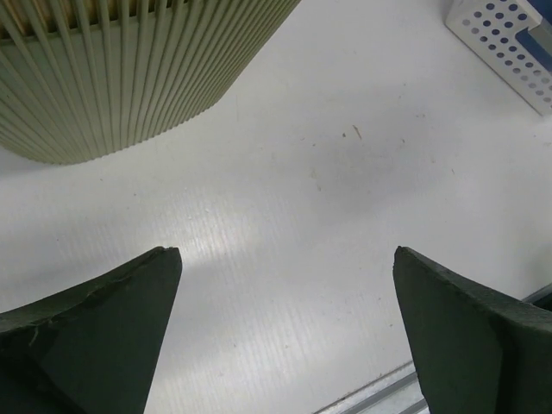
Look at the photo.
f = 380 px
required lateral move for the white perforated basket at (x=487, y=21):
right
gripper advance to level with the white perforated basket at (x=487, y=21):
0.340 metres
